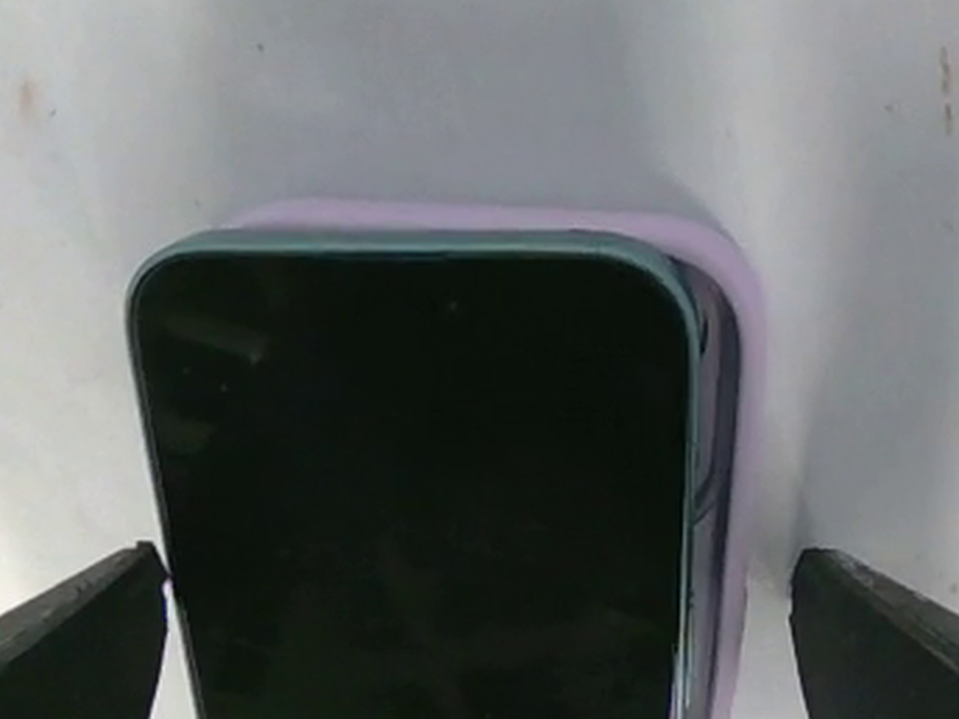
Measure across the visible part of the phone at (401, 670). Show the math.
Real size ~ 7.1 cm
Edge pixels: (190, 670), (701, 670)
Size in the image = 701 - 190 = 511 px
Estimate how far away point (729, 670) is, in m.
0.160
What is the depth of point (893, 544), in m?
0.147
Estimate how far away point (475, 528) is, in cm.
13.5
